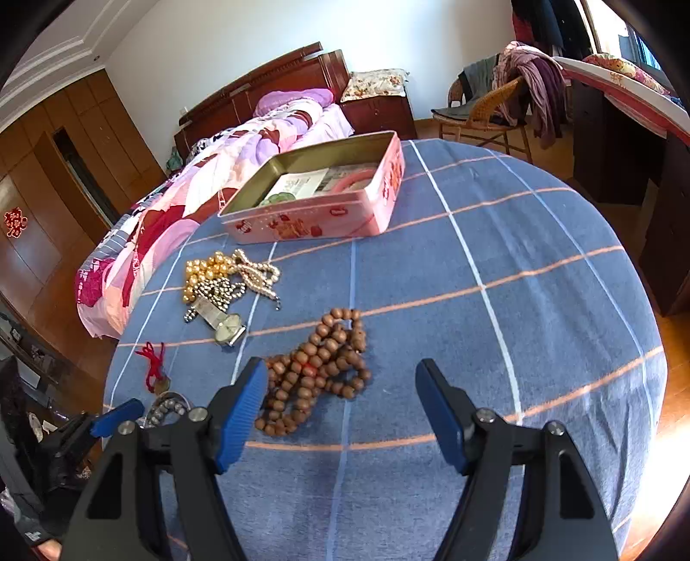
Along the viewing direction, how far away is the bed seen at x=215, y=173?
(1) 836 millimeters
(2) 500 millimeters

1

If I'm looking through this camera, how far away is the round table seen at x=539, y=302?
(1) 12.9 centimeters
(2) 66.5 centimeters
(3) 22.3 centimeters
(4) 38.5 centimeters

1

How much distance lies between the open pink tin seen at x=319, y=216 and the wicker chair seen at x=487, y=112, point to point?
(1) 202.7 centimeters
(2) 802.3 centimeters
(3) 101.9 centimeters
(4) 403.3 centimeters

3

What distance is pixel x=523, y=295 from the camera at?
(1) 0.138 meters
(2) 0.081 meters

1

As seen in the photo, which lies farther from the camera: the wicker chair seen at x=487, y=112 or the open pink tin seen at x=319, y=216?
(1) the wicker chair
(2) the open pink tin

1

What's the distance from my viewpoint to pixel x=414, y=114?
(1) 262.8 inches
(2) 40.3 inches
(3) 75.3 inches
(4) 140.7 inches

3

